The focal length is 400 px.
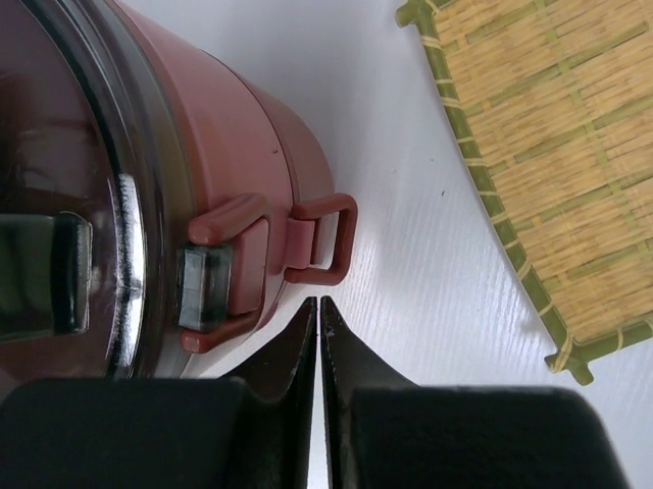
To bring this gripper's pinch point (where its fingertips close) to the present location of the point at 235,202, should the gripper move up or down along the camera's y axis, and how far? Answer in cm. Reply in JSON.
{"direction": "up", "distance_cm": 3.1}

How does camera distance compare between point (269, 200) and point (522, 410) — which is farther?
point (269, 200)

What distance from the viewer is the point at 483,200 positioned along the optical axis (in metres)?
0.22

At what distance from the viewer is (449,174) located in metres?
0.23

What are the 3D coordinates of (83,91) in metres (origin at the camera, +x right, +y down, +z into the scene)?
(-0.046, -0.030, 0.075)

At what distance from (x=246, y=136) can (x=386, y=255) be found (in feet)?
0.48

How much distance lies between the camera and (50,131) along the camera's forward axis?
0.08 meters

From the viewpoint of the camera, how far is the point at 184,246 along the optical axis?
3.18 inches

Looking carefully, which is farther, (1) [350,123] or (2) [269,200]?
(1) [350,123]

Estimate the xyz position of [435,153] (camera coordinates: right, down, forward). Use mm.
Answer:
(63, -55, 231)

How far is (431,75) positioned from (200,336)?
7.98 inches

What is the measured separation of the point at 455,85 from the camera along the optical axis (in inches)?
8.38

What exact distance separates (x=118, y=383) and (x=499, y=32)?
239 millimetres

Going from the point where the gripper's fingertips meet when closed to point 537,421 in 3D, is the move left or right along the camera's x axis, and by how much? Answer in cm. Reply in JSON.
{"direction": "right", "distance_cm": 2.1}

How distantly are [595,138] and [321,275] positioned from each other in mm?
165

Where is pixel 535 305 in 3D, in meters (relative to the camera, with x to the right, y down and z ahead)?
(0.112, 0.031, 0.213)

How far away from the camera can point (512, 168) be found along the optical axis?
0.22 m

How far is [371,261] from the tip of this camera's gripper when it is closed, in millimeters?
105

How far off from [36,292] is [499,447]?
8.0cm

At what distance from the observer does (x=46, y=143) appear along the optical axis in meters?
0.08

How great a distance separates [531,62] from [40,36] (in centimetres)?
21.6

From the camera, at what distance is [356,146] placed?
242 millimetres

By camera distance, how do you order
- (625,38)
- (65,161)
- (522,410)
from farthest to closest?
(625,38) > (65,161) > (522,410)

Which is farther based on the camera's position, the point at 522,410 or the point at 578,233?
the point at 578,233

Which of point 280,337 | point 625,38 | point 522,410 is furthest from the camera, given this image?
point 625,38

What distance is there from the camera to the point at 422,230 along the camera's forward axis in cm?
23.9

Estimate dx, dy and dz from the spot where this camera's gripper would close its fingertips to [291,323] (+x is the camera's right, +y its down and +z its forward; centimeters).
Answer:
(-0.7, 0.2, -3.2)
